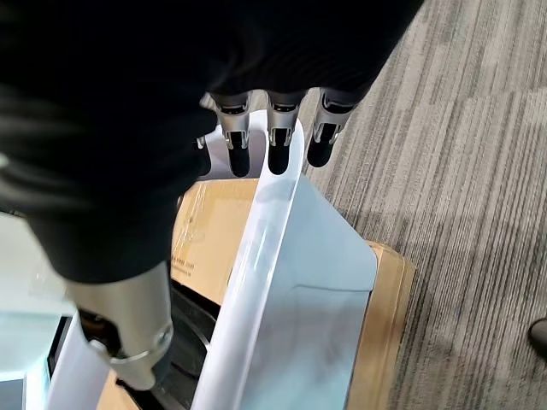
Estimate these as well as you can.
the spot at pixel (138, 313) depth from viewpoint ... 6.9cm
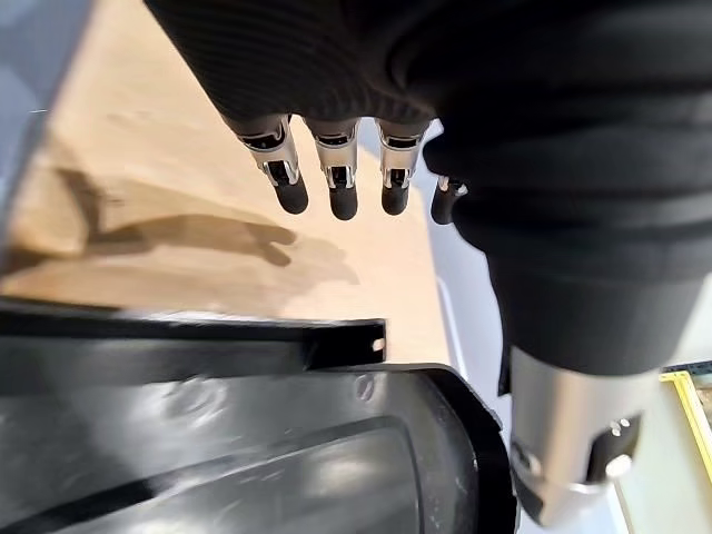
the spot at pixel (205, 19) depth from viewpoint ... 6.2cm
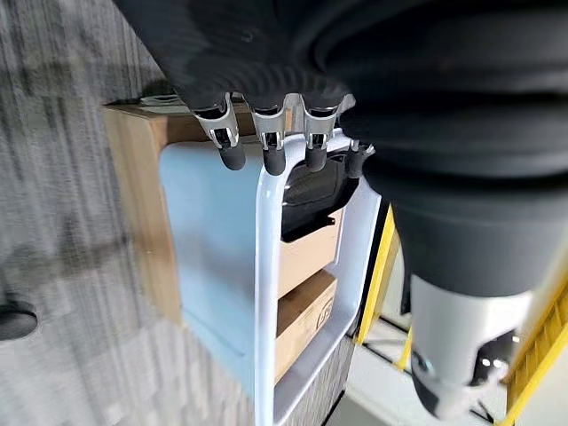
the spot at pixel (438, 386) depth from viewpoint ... 7.3cm
